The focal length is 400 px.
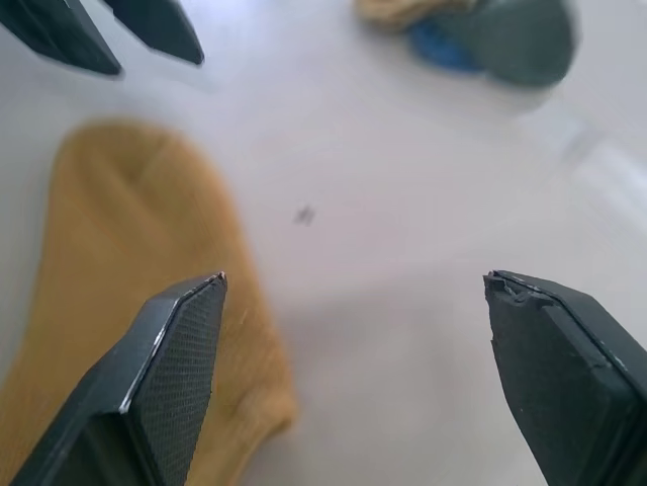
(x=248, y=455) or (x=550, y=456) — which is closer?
(x=550, y=456)

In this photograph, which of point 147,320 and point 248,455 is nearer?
point 147,320

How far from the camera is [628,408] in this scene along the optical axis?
2.20 inches

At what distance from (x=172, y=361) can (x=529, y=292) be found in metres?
0.071

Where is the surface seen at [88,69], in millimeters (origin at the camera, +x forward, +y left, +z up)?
(163, 96, 72)

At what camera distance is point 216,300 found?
0.321ft

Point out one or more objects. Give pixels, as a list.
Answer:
- sock [132,263]

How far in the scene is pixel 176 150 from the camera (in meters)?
0.181

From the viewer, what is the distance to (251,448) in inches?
4.34

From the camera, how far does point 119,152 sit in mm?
178

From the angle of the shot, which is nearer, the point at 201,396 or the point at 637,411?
the point at 637,411

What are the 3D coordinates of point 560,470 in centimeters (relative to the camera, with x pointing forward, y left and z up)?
(6.8, -4.2, -3.9)

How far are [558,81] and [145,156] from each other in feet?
0.979

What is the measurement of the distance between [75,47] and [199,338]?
0.475 ft

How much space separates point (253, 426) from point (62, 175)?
0.441 feet

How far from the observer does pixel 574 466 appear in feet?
0.211

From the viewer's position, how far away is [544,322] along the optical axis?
73 mm

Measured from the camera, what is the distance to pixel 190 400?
76 millimetres
